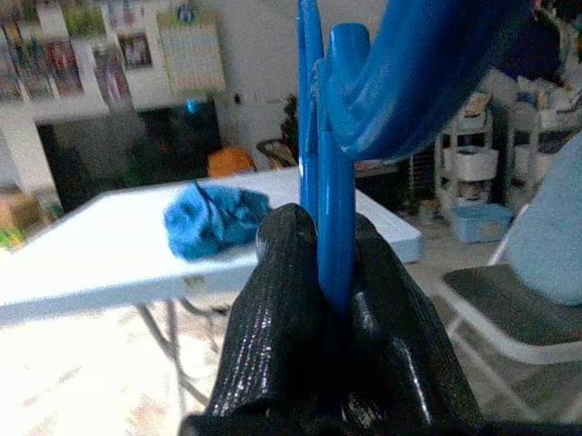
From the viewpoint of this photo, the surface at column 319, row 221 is 6.4 centimetres away.
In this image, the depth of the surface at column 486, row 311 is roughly 88.6 centimetres.
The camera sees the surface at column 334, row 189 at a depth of 6.2 centimetres.
